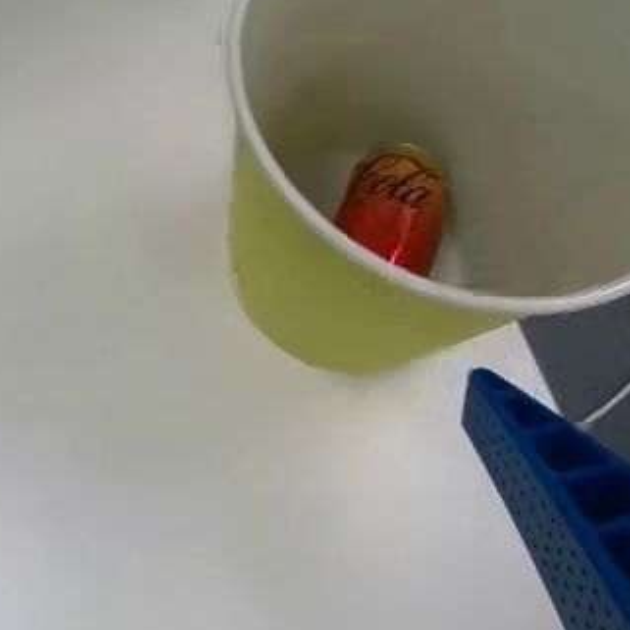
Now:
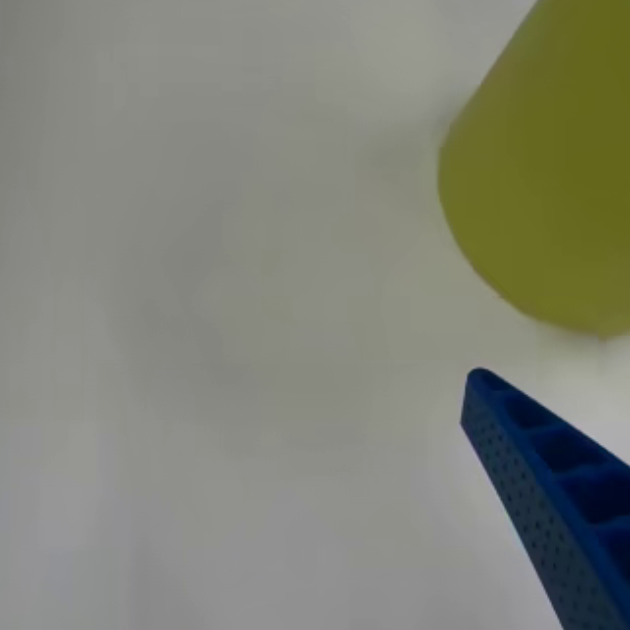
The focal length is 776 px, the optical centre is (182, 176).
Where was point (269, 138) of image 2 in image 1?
[80, 246]
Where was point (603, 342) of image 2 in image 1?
[383, 379]
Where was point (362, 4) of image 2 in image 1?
[157, 108]
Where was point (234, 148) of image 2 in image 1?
[49, 260]
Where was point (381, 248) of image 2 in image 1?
[182, 328]
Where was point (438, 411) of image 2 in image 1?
[239, 464]
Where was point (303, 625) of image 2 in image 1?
out of view
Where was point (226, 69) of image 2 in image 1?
[39, 190]
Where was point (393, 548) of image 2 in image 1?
[204, 589]
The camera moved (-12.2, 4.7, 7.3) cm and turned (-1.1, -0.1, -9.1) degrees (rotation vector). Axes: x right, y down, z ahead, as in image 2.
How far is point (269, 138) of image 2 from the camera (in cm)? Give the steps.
Match in image 1: (80, 246)
Lens distortion: small
With the camera's turn undone = (80, 246) rotated by (1.1, 0.1, 9.1) degrees = (73, 214)
Parallax in x = 73 - 269 = -196 px
Pixels from centre = 73 - 182 = -109 px
Depth = (focal length * move right - pixels from centre * move ahead) / parallax = (776 * (-12.2) - (-109) * 7.3) / (-196) = (-9467.2 - (-795.7)) / (-196) = -8671.5 / (-196) = 44.2 cm
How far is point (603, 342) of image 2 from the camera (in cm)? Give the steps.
Match in image 1: (383, 379)
Lens distortion: small
With the camera's turn undone = (383, 379) rotated by (1.1, 0.1, 9.1) degrees = (350, 392)
Parallax in x = 350 - 603 = -253 px
Pixels from centre = 350 - 182 = 168 px
Depth = (focal length * move right - pixels from centre * move ahead) / parallax = (776 * (-12.2) - 168 * 7.3) / (-253) = (-9467.2 - 1226.4) / (-253) = -10693.6 / (-253) = 42.3 cm
